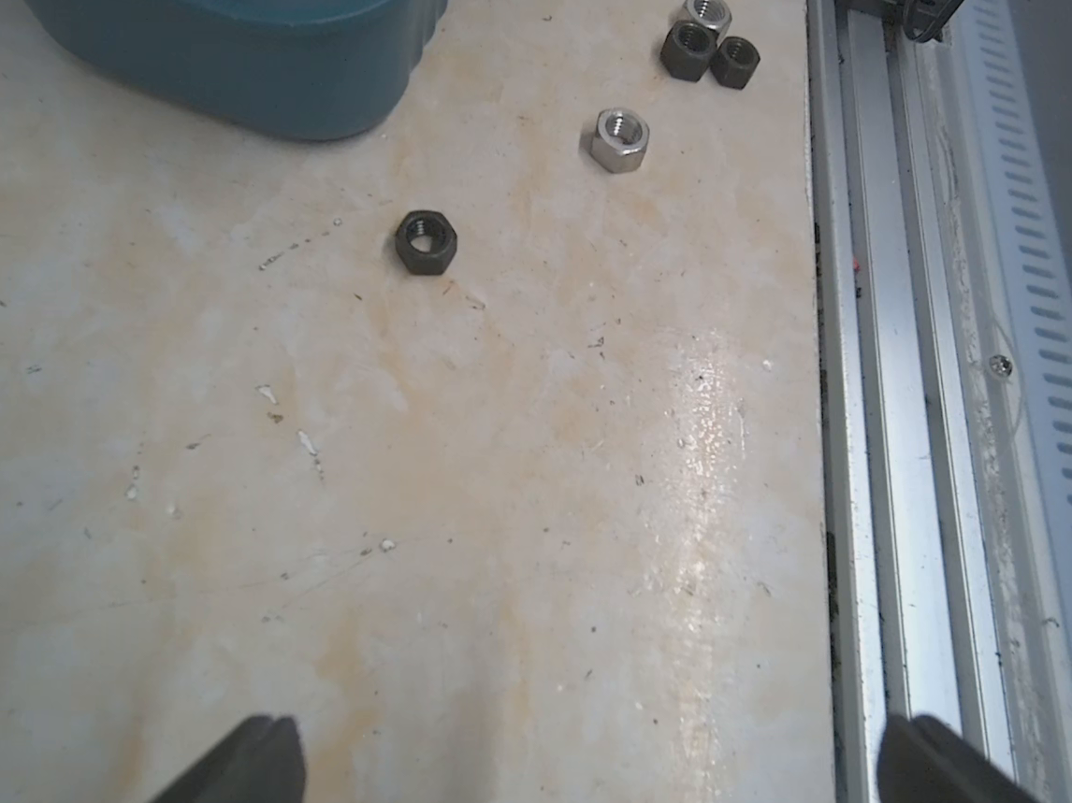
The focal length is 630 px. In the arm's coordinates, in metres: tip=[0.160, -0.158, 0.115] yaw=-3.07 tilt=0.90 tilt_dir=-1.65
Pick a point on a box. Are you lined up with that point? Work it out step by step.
Box: pixel (276, 44)
Spot straight below the gripper: (508, 703)
Offset right in the picture ≈ -0.089 m
Offset up in the picture ≈ 0.186 m
Picture right, in the arm's axes = (cos(yaw), sin(yaw)) = (cos(-3.07), sin(-3.07)) = (-0.997, -0.072)
Picture up, in the arm's axes = (-sin(yaw), cos(yaw)) = (0.072, -0.997)
Move = offset right × picture right + offset up × picture up = -0.089 × (-0.997, -0.072) + 0.186 × (0.072, -0.997) = (0.102, -0.179) m
Goal = tip + move = (0.160, -0.158) + (0.102, -0.179) = (0.262, -0.337) m
Length of the move = √(0.102² + (-0.179)²) = 0.206 m
Lined up (within 0.02 m)? 0.206 ≥ 0.02, so no
